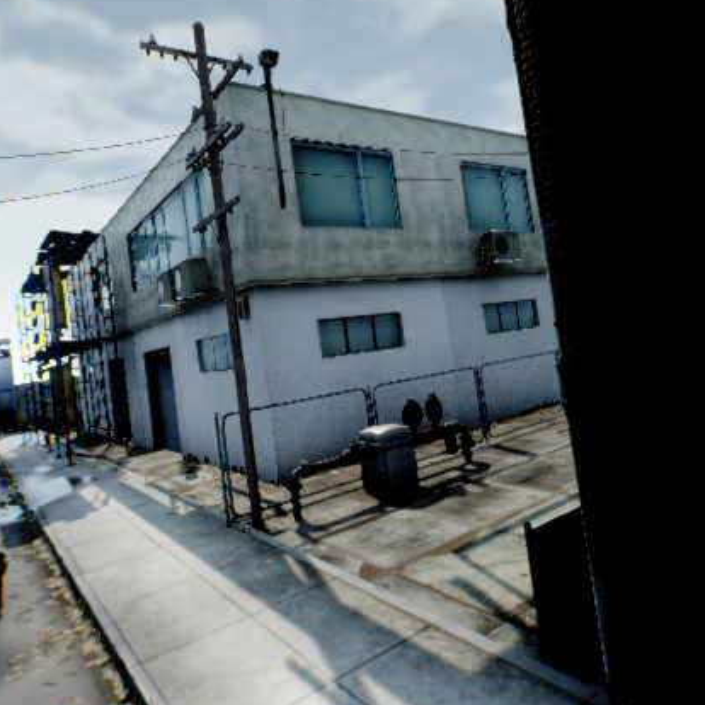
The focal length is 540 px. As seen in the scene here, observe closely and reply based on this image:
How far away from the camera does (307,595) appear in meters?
7.45

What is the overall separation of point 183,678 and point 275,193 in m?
10.7

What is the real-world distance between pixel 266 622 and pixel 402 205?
12.3 meters

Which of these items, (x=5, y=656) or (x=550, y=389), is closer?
(x=5, y=656)

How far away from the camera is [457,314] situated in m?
17.3

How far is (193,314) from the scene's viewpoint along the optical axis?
17.0 m

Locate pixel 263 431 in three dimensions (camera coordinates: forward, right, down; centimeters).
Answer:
(1380, -223, 192)

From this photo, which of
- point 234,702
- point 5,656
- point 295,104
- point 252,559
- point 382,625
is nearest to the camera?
point 234,702

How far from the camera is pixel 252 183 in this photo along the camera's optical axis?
43.5 feet

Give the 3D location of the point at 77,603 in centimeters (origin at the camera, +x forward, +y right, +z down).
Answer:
(855, -418, 377)

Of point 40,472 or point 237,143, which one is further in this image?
point 40,472

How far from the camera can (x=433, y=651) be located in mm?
5802

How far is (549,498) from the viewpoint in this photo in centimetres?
1005

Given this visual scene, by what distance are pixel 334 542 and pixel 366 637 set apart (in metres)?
3.07

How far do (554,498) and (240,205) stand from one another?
9.39m

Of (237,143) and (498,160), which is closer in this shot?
(237,143)

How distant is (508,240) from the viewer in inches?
694

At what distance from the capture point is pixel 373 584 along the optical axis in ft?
24.6

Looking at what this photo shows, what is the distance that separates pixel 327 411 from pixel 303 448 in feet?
3.77

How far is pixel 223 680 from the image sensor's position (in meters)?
5.78

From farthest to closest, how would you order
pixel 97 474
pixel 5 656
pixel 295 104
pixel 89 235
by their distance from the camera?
pixel 89 235 → pixel 97 474 → pixel 295 104 → pixel 5 656

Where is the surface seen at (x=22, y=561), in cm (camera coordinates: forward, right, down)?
(1108, -652, 408)

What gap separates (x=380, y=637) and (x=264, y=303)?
28.9 ft
